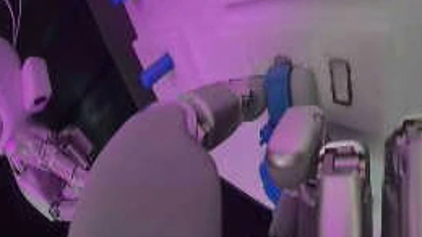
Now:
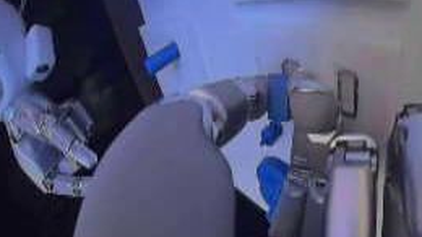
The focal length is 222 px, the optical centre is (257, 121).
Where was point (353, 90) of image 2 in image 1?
[345, 77]
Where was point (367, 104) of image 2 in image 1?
[361, 90]
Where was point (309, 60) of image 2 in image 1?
[300, 54]
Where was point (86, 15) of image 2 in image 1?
[79, 37]
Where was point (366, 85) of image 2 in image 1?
[358, 71]
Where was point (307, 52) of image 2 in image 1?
[297, 46]
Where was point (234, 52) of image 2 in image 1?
[226, 56]
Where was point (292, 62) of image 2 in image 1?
[284, 57]
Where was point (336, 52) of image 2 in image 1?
[326, 43]
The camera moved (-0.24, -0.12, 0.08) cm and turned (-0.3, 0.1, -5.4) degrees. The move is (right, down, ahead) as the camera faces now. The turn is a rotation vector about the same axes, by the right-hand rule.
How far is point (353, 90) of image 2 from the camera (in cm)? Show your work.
Match in image 1: (345, 77)
Lens distortion: too large to triangulate
Depth: about 11.1 cm
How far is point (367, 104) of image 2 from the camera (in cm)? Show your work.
Match in image 1: (361, 90)
Lens distortion: too large to triangulate
Depth: about 10.9 cm
